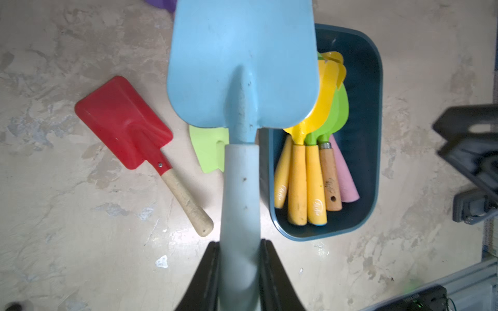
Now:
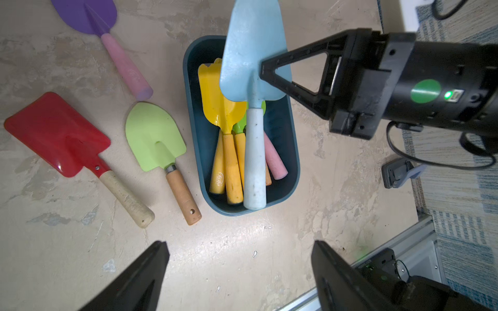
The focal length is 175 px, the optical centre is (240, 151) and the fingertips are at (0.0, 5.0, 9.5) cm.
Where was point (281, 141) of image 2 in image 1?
[354, 158]
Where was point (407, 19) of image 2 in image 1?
out of view
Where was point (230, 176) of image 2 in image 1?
[297, 193]
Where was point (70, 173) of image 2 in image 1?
[132, 165]
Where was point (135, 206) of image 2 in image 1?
[197, 212]
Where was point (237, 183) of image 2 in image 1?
[304, 203]
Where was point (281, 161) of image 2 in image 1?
[353, 182]
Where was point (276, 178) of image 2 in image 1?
[346, 201]
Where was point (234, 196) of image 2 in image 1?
[298, 217]
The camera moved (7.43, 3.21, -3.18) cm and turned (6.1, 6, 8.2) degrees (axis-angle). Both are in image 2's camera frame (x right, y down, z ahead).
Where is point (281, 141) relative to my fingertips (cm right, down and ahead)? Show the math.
Match in image 1: (354, 158)
Lens distortion: small
With the camera's turn undone = (354, 158) rotated by (-6.1, -6, -8.2) degrees = (331, 162)
Parallax in x = 331 - 281 = 50 px
Pixels from centre = 331 - 240 = 91 px
Depth = (focal length * move right - pixels from centre * move ahead) / parallax = (175 * 7.43 - 91 * (-3.18)) / 50 = (1300.25 - (-289.38)) / 50 = 1589.63 / 50 = 31.8 cm
Right of the camera ~ 7.4 cm
Down from the camera ~ -1.6 cm
From the fingertips = (right, down, depth) - fingertips = (7.4, -1.6, 31.8) - (0.0, 5.0, 9.5) = (7.4, -6.6, 22.3) cm
Is that point where the fingertips would close? no
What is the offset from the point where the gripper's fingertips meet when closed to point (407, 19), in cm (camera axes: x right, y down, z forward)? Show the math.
Match in image 1: out of view, so can't triangulate
Depth by eye ~ 11.4 cm
Right of the camera ~ 10.9 cm
Down from the camera ~ -8.1 cm
From the fingertips = (right, down, depth) - fingertips = (10.9, -8.1, 11.4) - (0.0, 5.0, 9.5) = (10.9, -13.1, 1.9) cm
Is that point where the fingertips would close? no
